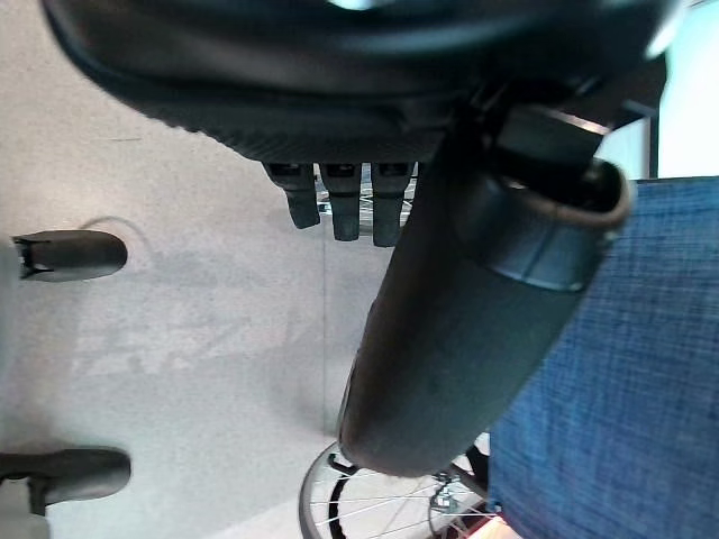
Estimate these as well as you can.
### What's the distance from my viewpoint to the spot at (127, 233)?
21 inches.

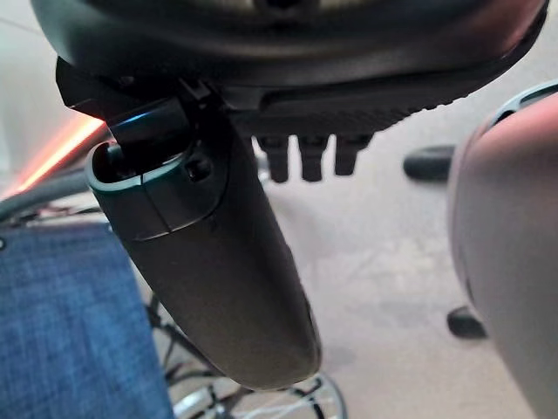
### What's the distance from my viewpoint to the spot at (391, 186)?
22 inches.

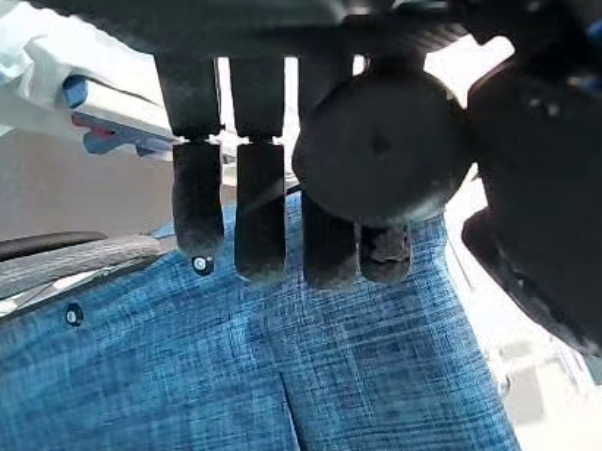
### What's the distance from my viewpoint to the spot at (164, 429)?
11 inches.

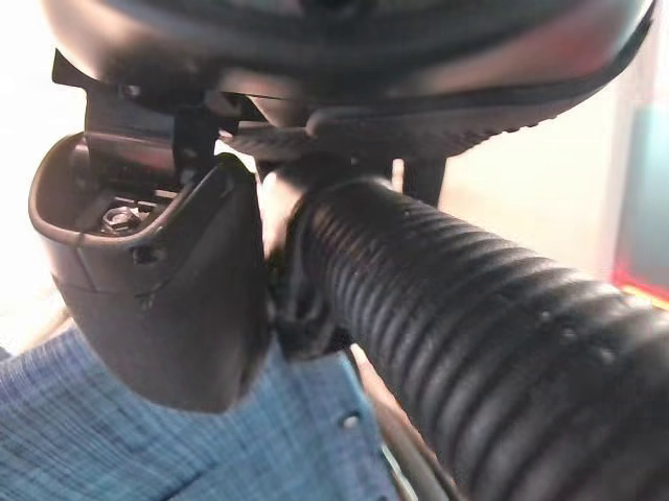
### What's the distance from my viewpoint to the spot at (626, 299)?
2 inches.

